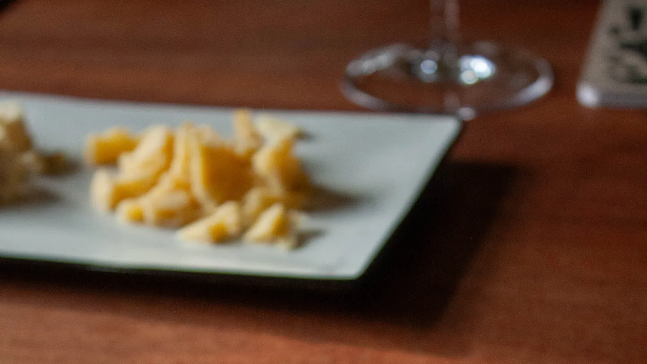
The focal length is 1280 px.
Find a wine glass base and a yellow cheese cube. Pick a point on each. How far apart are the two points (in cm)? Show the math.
Wine glass base: at (448, 83), depth ≈ 47.2 cm
Yellow cheese cube: at (218, 174), depth ≈ 37.2 cm
Difference in the image plane ≈ 8.4 cm
Depth difference = 47.2 − 37.2 = 10.0 cm
Straight-line distance = √(difference in the image plane² + depth difference²) = √(8.4² + 10.0²) = 13.1 cm
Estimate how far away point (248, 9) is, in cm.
58.0
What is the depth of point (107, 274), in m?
0.35
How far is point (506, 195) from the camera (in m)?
0.39
